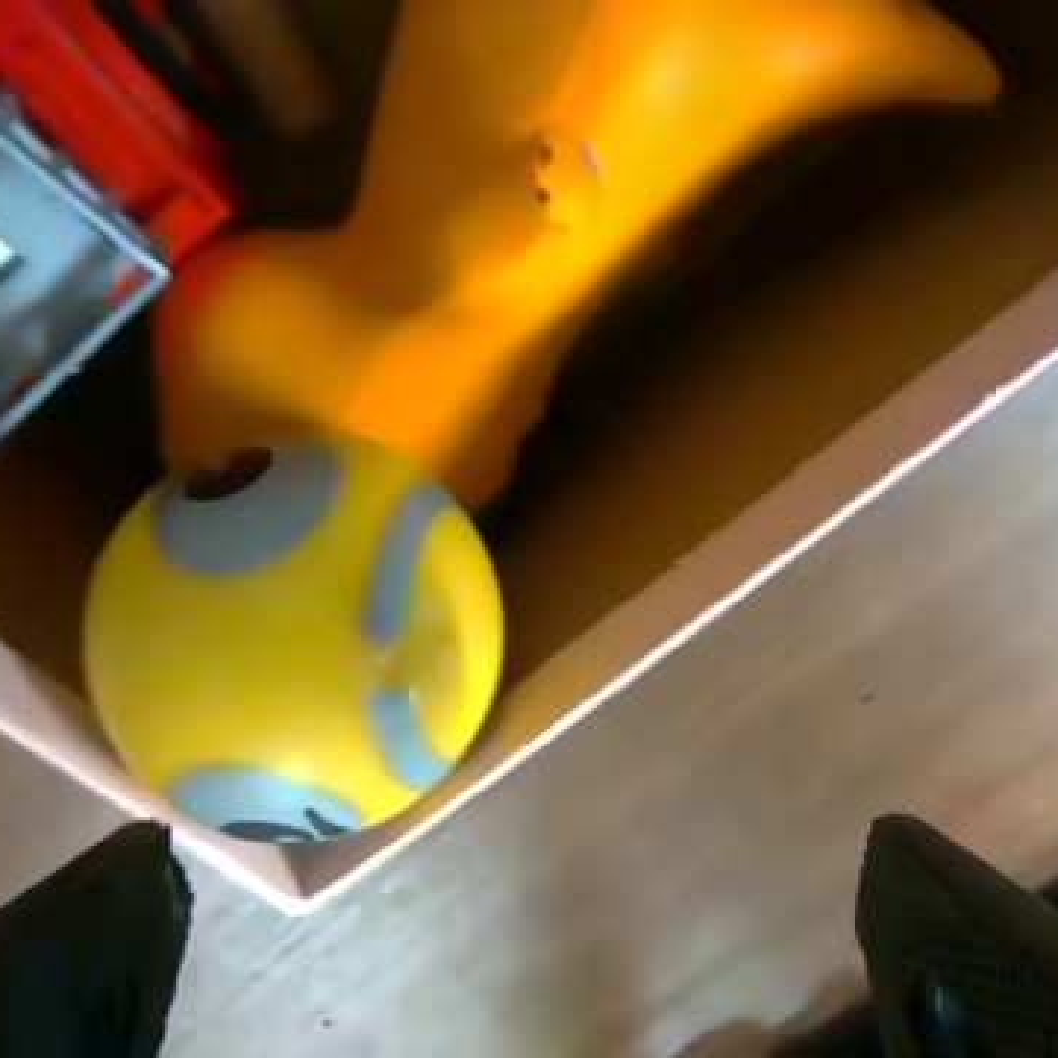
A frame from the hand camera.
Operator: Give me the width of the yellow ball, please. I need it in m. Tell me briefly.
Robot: Maybe 0.06 m.
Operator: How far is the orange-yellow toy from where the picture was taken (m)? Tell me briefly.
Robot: I'd say 0.14 m.
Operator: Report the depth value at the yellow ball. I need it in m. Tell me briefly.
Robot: Depth: 0.12 m.
